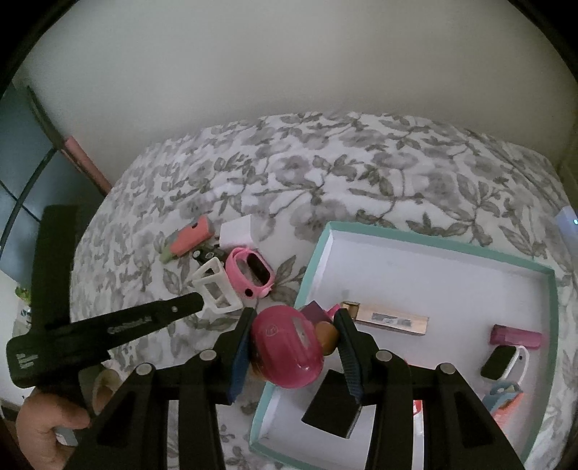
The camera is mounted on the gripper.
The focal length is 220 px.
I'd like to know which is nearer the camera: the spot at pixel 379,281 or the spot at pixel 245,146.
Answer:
The nearer one is the spot at pixel 379,281.
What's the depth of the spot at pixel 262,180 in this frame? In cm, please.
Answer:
I'd say 31.8 cm.
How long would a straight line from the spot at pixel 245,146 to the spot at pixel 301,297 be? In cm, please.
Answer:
Just about 34.2 cm.
